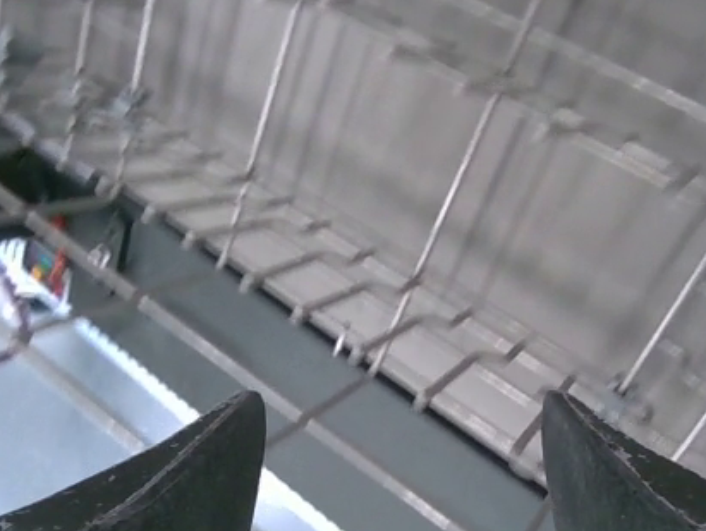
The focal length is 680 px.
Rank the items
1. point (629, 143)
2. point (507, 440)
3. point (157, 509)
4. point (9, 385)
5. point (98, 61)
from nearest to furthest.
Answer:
point (157, 509)
point (629, 143)
point (507, 440)
point (98, 61)
point (9, 385)

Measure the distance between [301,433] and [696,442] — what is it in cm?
24.2

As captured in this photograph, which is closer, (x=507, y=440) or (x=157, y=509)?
(x=157, y=509)

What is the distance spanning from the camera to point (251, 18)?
15.47 inches

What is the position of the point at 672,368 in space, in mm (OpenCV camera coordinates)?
(152, 49, 304)

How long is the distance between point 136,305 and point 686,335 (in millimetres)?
363

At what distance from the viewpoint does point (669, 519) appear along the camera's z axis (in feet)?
0.24

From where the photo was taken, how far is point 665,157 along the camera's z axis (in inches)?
11.31

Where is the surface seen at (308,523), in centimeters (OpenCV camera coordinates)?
(-3.1, 17.7, 45.7)

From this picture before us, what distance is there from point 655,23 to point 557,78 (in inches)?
1.84

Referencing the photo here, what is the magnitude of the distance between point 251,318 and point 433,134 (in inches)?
6.87

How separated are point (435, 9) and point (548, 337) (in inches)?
6.75

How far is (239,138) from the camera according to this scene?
1.373 ft

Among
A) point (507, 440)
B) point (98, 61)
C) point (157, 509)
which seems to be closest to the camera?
point (157, 509)

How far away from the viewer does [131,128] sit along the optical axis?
0.46 metres

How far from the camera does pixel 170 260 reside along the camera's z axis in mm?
471

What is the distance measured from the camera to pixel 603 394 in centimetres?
31.5

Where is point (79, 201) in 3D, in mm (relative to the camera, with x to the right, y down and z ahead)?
(-191, -44, 496)

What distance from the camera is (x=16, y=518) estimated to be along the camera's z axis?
82 millimetres

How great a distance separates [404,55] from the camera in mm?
347

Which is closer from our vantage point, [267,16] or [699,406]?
[699,406]

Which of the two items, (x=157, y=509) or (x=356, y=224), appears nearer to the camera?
(x=157, y=509)

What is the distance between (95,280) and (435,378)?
0.906ft
